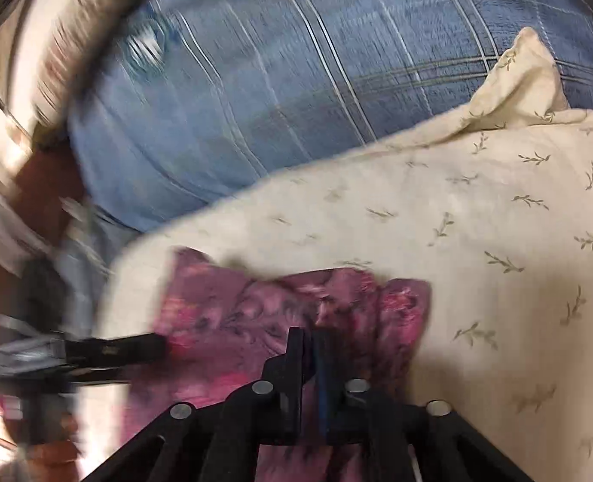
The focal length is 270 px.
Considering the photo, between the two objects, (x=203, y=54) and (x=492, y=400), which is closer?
(x=492, y=400)

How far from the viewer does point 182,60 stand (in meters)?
0.28

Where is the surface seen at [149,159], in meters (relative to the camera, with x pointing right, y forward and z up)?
(-0.265, 0.410, 0.153)

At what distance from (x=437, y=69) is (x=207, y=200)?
1.212 ft

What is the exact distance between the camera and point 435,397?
3.72 inches

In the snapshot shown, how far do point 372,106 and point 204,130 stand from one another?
231 mm

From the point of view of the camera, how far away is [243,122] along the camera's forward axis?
31.1 cm

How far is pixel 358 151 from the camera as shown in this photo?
0.814ft

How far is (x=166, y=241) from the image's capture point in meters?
0.37

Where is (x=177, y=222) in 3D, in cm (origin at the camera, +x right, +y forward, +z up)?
(-18.2, 37.7, 3.0)

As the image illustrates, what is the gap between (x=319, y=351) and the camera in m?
0.10

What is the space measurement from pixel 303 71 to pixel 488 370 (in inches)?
11.88

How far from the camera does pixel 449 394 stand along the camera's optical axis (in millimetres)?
92

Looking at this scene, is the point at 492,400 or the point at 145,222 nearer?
the point at 492,400

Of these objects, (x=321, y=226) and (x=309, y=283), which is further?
(x=321, y=226)

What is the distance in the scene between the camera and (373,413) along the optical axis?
0.197ft

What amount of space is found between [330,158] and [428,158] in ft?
0.35

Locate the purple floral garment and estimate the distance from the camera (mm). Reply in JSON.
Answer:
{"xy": [281, 315], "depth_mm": 137}
